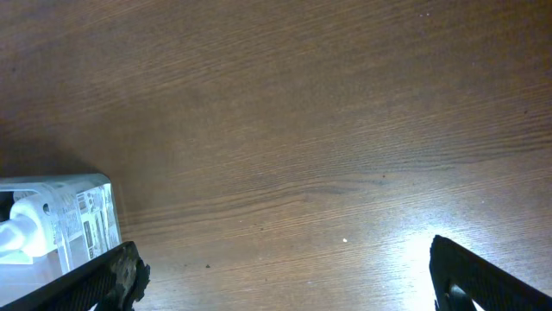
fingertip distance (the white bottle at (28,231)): 0.299 m
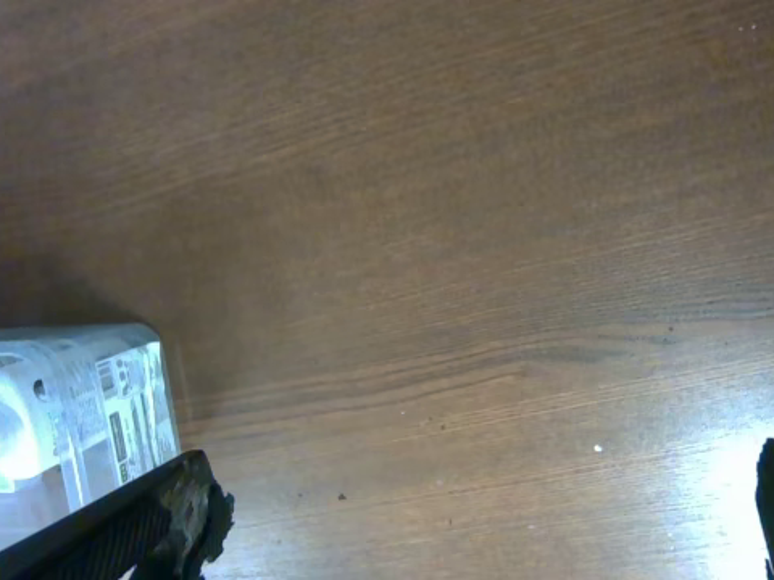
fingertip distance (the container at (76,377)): 0.300 m
